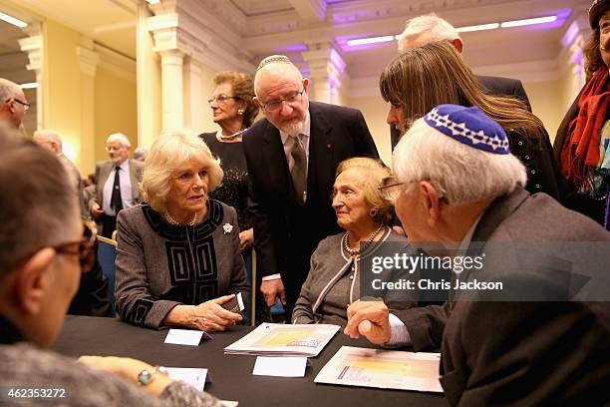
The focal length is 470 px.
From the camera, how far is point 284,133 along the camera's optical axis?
2652 mm

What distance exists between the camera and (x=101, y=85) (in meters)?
10.1

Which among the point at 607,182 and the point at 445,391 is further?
the point at 607,182

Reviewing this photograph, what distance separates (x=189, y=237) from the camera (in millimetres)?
2168

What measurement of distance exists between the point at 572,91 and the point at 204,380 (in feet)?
31.7

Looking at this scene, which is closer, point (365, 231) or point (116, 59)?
point (365, 231)

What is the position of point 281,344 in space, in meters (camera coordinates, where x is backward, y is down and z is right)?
(-1.52, 0.45, -0.08)

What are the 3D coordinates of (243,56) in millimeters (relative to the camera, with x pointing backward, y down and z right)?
(-9195, -2853, -1190)

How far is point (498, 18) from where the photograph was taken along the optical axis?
794 centimetres

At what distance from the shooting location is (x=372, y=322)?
1.45 meters

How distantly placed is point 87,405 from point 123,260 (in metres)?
1.49

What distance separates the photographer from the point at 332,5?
27.9 feet

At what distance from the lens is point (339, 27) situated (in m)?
8.76

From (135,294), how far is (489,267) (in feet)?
4.89

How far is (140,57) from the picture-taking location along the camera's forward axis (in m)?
6.88

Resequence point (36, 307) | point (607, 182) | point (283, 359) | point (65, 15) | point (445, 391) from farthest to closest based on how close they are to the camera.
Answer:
point (65, 15), point (607, 182), point (283, 359), point (445, 391), point (36, 307)

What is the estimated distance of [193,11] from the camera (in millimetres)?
7191

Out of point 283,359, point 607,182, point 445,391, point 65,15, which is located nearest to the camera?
point 445,391

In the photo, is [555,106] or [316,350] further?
[555,106]

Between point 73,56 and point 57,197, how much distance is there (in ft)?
31.4

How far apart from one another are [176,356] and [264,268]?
3.67 ft

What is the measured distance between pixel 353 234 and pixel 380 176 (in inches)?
11.9

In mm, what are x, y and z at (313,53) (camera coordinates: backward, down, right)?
(-9086, -2877, 162)
